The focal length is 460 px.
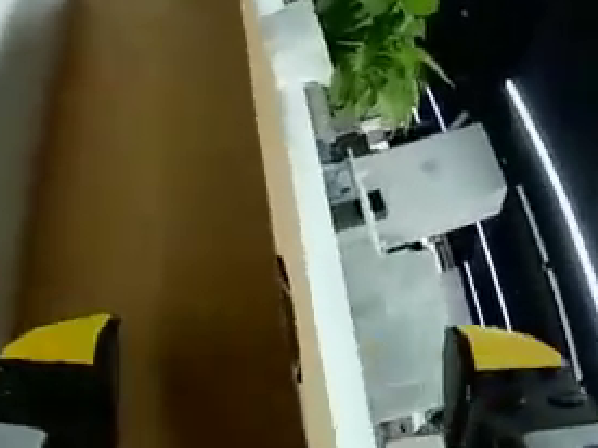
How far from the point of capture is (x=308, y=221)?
85.0 centimetres

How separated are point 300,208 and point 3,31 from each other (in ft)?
2.16

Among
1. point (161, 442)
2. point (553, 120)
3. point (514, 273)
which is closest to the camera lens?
point (161, 442)

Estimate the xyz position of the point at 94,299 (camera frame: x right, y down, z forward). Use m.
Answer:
(-0.073, 0.031, 0.154)

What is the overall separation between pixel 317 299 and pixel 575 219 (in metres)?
3.54

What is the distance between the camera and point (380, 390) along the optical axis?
3.620ft

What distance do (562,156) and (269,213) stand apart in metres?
3.96

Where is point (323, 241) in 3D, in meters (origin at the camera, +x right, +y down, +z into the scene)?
(0.052, 0.037, 0.954)

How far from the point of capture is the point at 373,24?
2.211 ft

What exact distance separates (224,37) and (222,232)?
9.0 cm

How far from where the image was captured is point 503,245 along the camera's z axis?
5467mm

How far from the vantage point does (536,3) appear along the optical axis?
290.5 cm

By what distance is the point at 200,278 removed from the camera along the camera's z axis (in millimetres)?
147

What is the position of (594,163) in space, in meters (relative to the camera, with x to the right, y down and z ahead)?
(2.234, -0.331, 2.905)

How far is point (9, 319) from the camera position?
0.16m

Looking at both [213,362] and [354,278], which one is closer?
[213,362]

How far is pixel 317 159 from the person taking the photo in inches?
46.70

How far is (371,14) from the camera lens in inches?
25.99

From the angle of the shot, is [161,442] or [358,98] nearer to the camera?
[161,442]

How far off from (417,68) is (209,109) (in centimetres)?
65.3

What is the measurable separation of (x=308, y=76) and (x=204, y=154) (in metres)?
0.65

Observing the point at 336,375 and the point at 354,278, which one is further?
the point at 354,278

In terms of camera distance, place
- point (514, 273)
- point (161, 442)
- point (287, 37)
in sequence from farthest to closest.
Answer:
point (514, 273)
point (287, 37)
point (161, 442)
